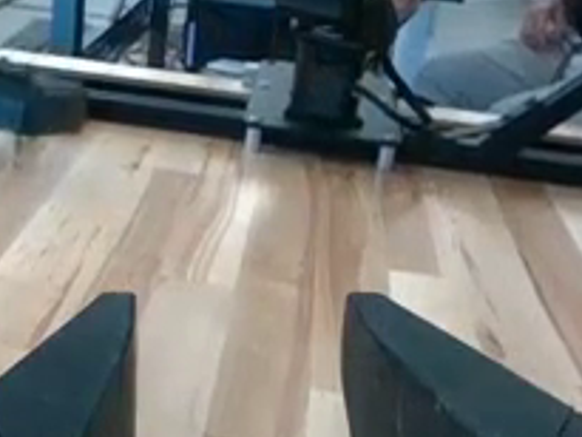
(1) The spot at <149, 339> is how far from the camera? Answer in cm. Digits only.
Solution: 46.5
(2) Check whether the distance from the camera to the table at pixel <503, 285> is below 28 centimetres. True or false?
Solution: False.
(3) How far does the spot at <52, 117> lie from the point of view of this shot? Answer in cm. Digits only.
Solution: 36.4
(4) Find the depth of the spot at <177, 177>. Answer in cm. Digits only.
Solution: 67.4
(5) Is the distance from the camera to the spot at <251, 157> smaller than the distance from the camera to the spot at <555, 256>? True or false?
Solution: False.
